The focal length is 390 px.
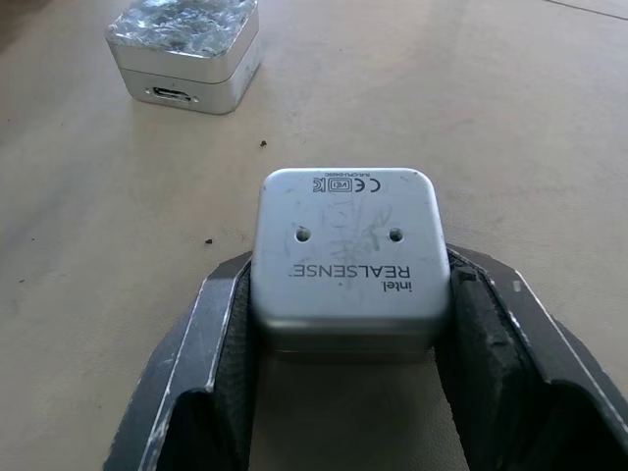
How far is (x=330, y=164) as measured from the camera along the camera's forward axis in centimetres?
12.9

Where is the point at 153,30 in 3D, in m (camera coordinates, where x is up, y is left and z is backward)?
(0.070, 0.052, -0.131)

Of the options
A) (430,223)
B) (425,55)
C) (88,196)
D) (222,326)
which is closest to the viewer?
(222,326)

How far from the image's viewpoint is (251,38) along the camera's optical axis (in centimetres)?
14.4

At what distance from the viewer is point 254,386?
85mm

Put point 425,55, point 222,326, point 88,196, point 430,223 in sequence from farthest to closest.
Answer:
point 425,55, point 88,196, point 430,223, point 222,326

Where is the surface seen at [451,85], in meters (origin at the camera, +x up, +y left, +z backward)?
(0.060, -0.057, -0.152)

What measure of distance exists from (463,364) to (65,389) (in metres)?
0.087

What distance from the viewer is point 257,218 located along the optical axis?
88mm

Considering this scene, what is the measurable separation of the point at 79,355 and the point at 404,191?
0.284 feet

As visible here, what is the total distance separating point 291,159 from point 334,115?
2.7 centimetres

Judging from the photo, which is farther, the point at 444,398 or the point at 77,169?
the point at 77,169

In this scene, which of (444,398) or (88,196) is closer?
(444,398)

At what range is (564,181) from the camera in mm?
124

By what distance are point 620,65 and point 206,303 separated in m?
0.194

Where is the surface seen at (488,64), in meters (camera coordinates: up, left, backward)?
(0.072, -0.076, -0.161)

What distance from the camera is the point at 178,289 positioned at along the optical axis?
0.337 feet

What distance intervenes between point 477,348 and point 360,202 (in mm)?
40

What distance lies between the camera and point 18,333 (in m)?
0.096

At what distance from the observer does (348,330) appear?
0.074 metres

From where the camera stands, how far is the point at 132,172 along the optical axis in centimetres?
12.7

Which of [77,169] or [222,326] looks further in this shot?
[77,169]
